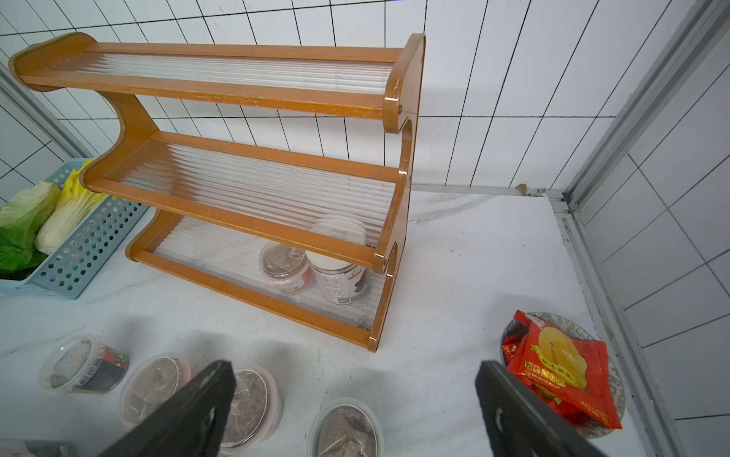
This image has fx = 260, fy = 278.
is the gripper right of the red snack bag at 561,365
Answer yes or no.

no

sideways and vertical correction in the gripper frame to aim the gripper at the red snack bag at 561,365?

Go 22.1 centimeters to the right and 15.7 centimeters down.

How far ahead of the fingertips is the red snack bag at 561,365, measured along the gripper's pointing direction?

12.3 centimeters ahead.

